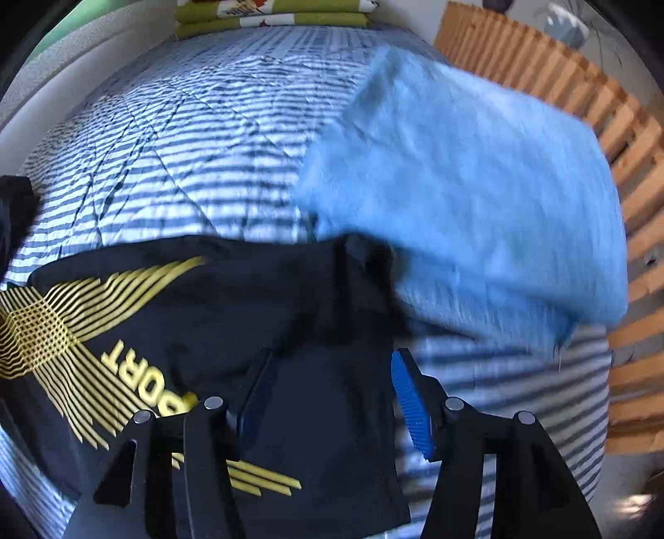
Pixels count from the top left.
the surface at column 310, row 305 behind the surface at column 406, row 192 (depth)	27 mm
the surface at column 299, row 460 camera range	130 mm
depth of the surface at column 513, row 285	118 mm
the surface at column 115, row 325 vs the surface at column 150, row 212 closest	the surface at column 115, row 325
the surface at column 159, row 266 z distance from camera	149 mm
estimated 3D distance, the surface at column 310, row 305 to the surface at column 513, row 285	120 mm
